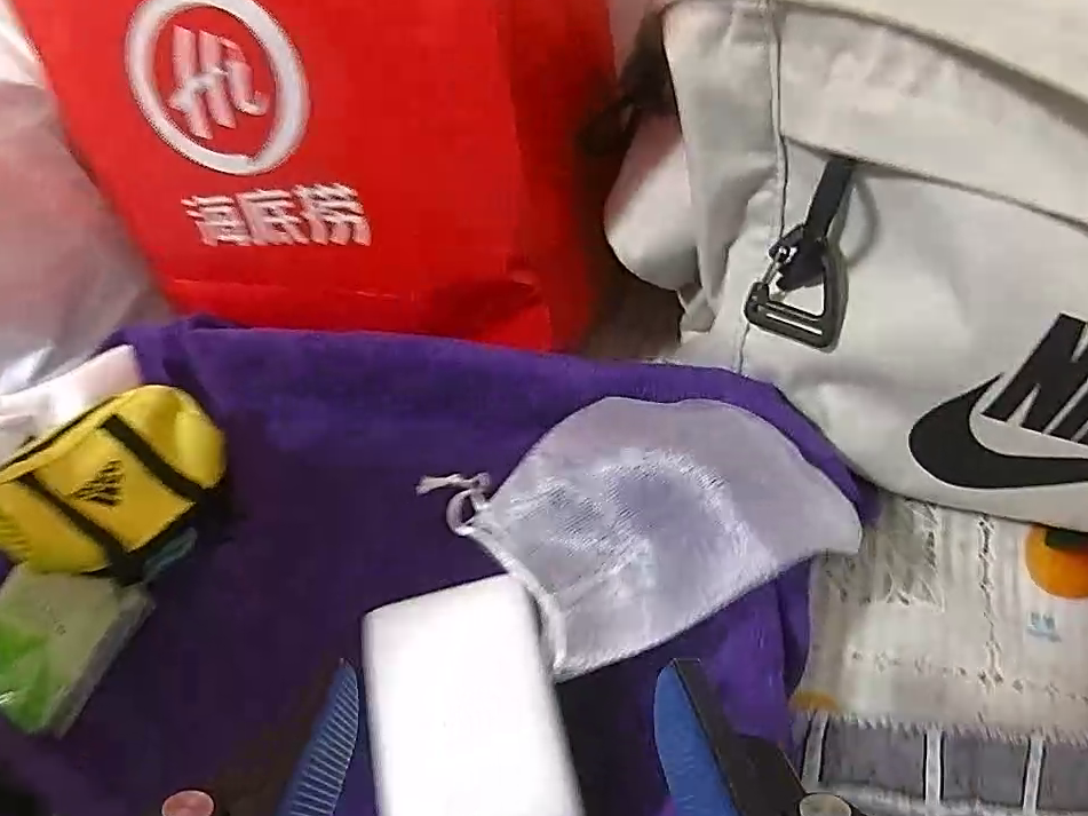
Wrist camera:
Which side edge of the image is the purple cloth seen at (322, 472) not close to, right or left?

Right.

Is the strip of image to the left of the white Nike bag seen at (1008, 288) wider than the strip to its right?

Yes.

